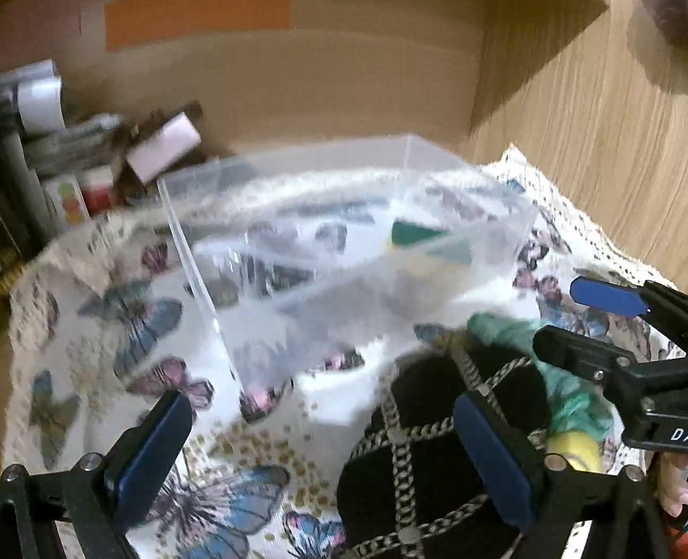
[request] Depth of the surface at x=180, y=470 from the viewer?
A: 25.0 cm
B: 12.5 cm
[reply] B
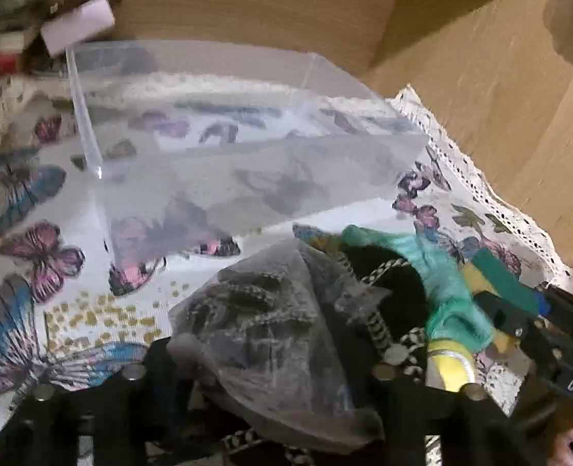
[request] Depth of the surface at x=57, y=164 from the viewer?
A: 17.7 cm
B: 8.6 cm
[reply] A
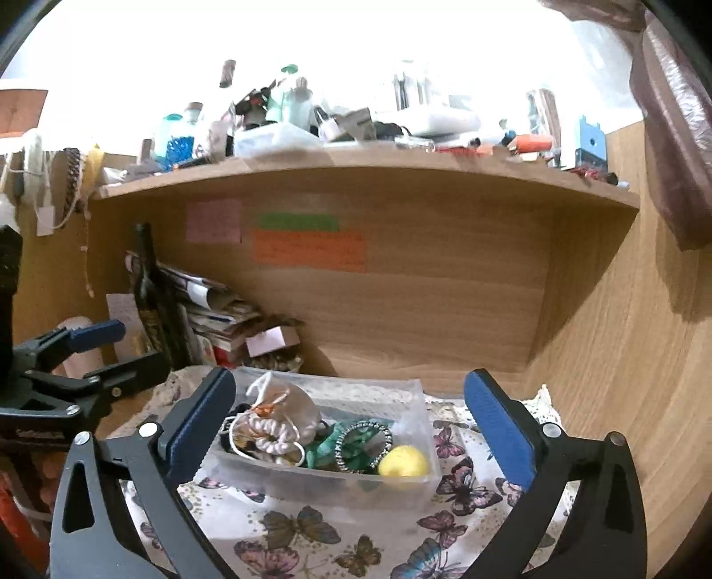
[request] Depth of the surface at x=468, y=271 from the viewer?
A: 41.0 cm
B: 73.5 cm
[reply] A
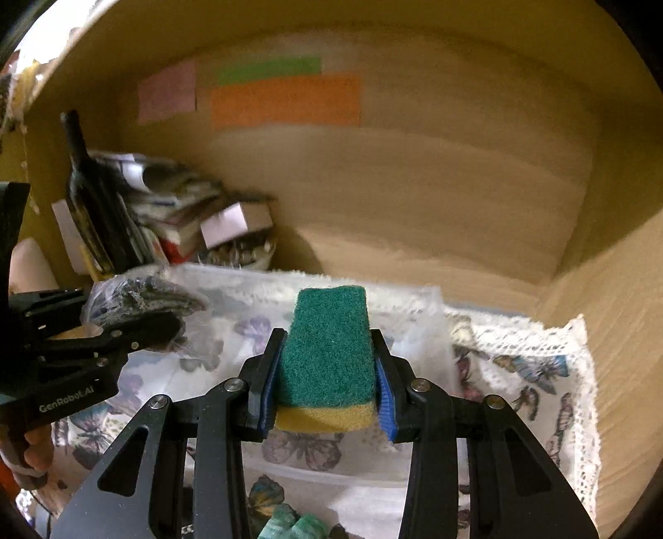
[request] Depth of the surface at x=286, y=94 from the viewer?
A: 12.2 cm
B: 6.0 cm
C: 51.0 cm
D: 24.9 cm
[reply] D
